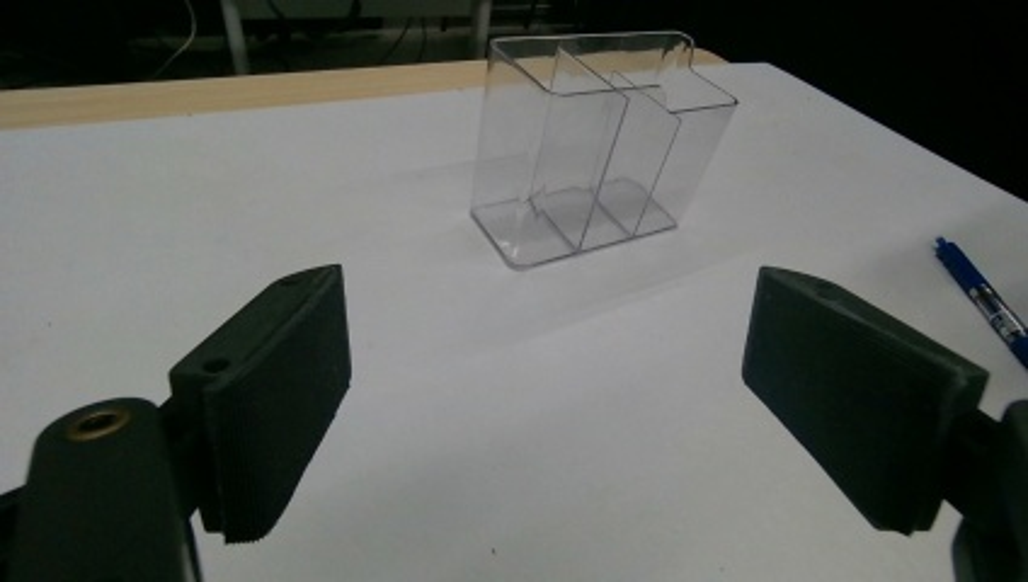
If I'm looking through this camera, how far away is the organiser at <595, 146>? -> In this image, the depth of the organiser at <595, 146> is roughly 0.252 metres.
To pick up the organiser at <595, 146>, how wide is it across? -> Side to side, the width of the organiser at <595, 146> is about 0.133 metres.
